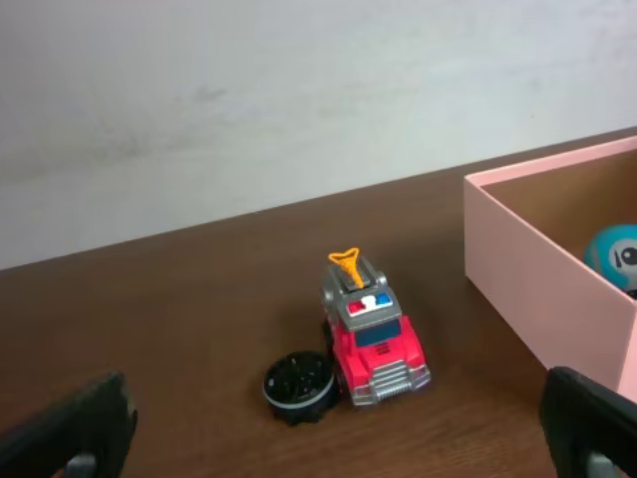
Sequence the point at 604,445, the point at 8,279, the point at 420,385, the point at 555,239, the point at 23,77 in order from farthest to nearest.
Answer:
1. the point at 8,279
2. the point at 23,77
3. the point at 555,239
4. the point at 420,385
5. the point at 604,445

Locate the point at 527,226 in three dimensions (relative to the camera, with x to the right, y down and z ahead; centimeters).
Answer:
(13.9, -0.8, 27.8)

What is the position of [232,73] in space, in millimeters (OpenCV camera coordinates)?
(-107, -208, 549)

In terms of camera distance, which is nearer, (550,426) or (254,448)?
(550,426)

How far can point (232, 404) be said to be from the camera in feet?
1.070

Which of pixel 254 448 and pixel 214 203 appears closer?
pixel 254 448

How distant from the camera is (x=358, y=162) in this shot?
62.6cm

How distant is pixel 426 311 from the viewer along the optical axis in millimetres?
374

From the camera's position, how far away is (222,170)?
0.603 meters

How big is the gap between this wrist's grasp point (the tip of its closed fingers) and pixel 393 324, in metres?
0.196

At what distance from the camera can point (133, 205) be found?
607 millimetres

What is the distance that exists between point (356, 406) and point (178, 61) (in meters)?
0.453

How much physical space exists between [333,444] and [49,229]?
519 millimetres

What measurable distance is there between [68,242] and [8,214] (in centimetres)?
7.7

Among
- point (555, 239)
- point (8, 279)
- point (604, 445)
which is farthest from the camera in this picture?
point (8, 279)

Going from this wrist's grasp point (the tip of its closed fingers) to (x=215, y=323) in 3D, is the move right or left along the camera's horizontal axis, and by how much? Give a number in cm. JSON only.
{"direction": "left", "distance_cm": 10.2}

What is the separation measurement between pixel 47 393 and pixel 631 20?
32.86 inches

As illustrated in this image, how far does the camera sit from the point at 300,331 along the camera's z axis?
15.16 inches

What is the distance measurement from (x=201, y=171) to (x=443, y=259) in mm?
350

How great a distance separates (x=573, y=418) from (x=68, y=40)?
1.984 feet

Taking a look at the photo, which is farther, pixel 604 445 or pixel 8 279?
pixel 8 279

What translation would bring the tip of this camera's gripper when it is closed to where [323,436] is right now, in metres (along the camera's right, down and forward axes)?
(-0.001, 0.097, 0.191)

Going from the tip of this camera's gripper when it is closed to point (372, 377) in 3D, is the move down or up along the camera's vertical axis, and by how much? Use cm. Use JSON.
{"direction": "down", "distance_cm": 5.8}

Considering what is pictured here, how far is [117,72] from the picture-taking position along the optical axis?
0.530 meters

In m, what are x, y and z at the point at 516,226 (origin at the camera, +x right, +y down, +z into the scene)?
(0.138, -0.009, 0.292)

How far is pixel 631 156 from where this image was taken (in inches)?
14.38

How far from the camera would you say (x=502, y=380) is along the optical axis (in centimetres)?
29.6
